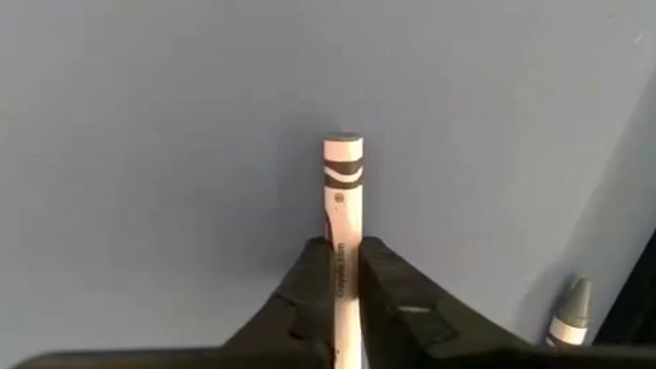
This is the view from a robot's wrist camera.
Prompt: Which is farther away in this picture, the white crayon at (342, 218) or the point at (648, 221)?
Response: My answer is the point at (648, 221).

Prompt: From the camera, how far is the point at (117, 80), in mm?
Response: The depth is 82 millimeters.

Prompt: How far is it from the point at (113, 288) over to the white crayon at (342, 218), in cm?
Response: Best guess: 5.2 centimeters.

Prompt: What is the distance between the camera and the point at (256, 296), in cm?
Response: 9.9 centimeters.

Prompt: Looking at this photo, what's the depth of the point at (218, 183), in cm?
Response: Close to 9.0 centimeters.

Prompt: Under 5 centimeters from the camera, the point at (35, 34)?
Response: No

